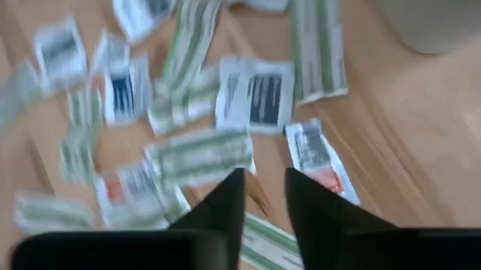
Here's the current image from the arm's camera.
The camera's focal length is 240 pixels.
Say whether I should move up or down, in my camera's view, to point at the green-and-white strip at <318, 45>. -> up
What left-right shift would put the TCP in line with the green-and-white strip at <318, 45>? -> right 40 millimetres
